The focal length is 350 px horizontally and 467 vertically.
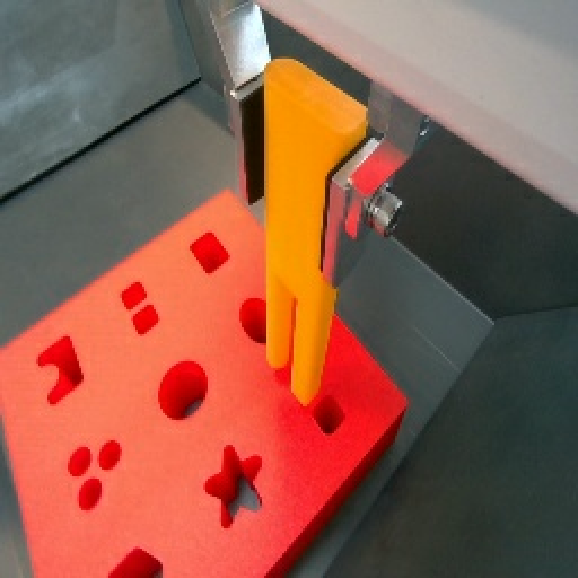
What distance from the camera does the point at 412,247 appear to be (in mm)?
364

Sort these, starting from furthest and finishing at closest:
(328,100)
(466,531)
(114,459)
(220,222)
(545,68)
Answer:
(220,222) > (114,459) > (466,531) > (328,100) > (545,68)

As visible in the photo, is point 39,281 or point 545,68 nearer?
point 545,68

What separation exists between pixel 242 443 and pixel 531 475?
168mm

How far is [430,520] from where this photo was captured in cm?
21.0

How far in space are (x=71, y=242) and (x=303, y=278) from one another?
1.171ft

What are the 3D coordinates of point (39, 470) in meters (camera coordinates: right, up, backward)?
(-0.163, -0.091, -0.234)

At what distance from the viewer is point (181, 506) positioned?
0.713 ft

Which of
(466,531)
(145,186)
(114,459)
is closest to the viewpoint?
(466,531)

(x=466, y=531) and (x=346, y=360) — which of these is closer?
(x=466, y=531)

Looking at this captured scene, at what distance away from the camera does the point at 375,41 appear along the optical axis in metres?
0.073

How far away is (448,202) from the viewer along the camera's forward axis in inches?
12.55

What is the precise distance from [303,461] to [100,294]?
0.665ft

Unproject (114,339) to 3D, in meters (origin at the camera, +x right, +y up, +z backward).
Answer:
(-0.134, -0.030, -0.279)

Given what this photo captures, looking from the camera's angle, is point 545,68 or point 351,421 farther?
point 351,421

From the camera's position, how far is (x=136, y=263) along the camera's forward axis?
0.317 meters

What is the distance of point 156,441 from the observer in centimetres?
23.8

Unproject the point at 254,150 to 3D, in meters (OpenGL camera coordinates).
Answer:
(-0.012, 0.043, -0.144)

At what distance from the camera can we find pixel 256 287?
294 millimetres

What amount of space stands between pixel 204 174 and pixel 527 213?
346mm

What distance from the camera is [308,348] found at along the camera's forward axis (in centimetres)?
19.1

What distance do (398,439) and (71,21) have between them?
57.5 cm

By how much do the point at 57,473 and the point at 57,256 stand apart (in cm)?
23.3
